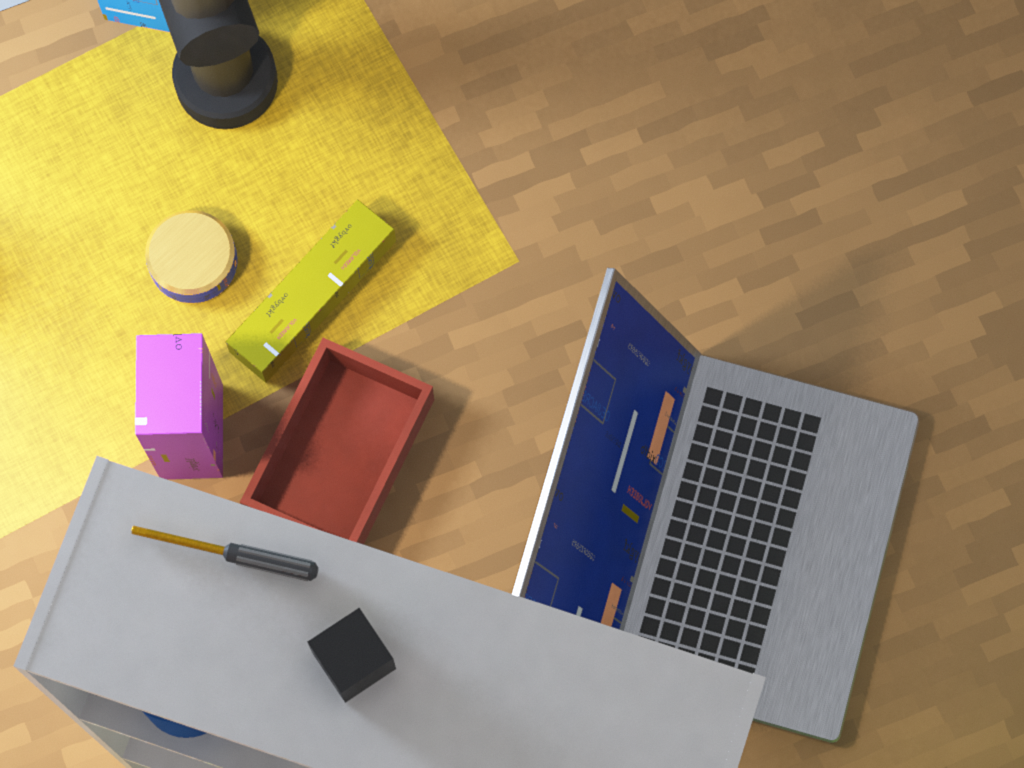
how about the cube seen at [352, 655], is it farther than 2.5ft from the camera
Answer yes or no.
Yes.
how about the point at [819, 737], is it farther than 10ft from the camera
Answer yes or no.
No.
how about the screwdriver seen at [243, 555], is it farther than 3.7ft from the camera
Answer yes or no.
Yes.
